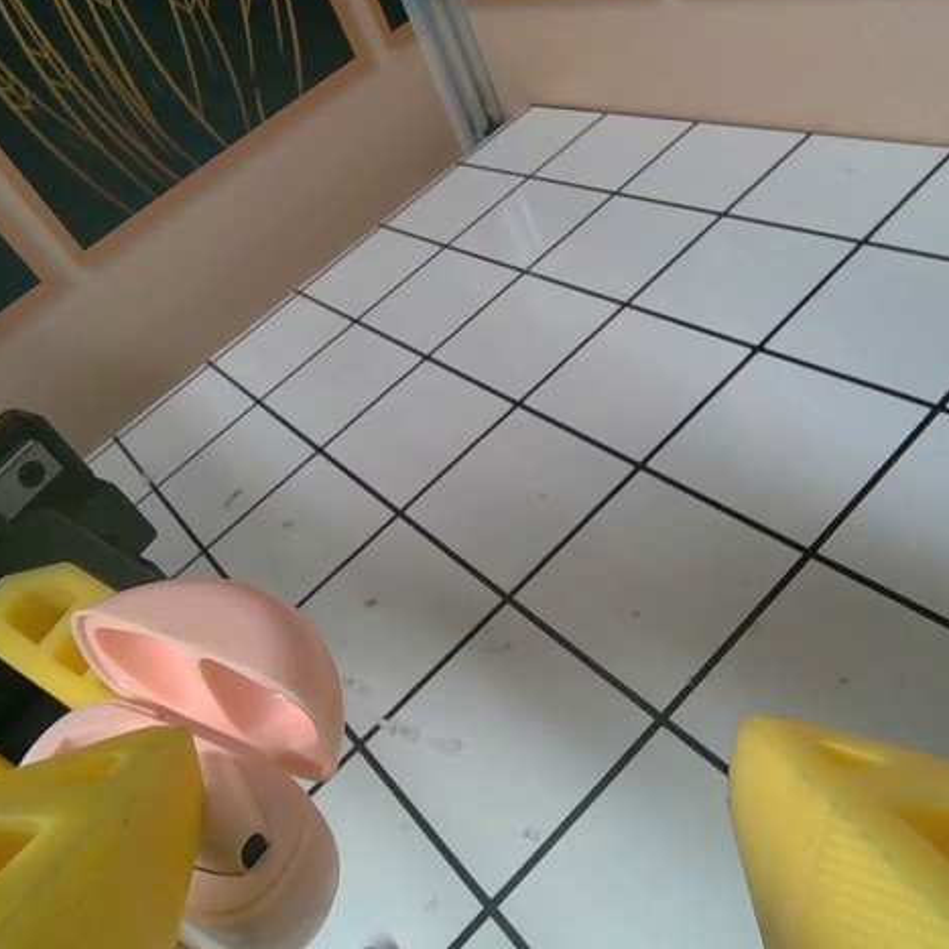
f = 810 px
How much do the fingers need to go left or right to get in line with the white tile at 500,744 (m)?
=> Close to 0.022m to the right.
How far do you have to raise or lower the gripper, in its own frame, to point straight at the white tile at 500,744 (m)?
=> Move the gripper 0.192m down.
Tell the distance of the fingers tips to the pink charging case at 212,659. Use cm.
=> I'd put it at 3.5cm.
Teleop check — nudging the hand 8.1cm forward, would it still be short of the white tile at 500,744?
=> Yes
